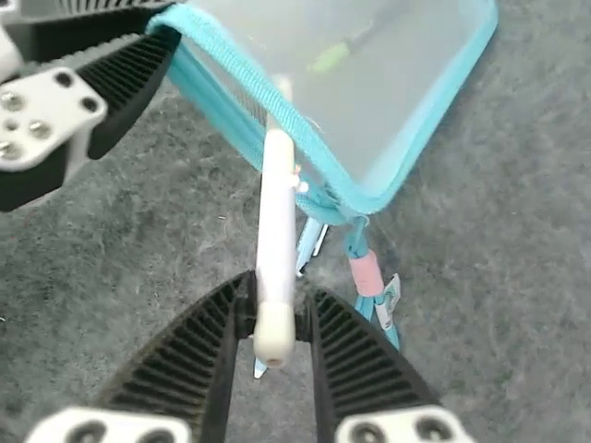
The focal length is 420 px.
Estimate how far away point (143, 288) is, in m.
0.266
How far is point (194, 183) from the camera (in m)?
0.270
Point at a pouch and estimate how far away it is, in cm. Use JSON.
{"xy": [397, 83], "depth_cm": 24.5}
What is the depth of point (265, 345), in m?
0.124
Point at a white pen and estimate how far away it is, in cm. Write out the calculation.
Pixel: (275, 212)
Edges: (258, 241), (294, 242)
Size in pixels = sqrt((294 - 258)^2 + (242 - 241)^2) = 36 px
Physical size: about 1.3 cm
Distance from the camera = focal length * physical size / size in pixels = 420 * 1.3 / 36 = 15.2 cm
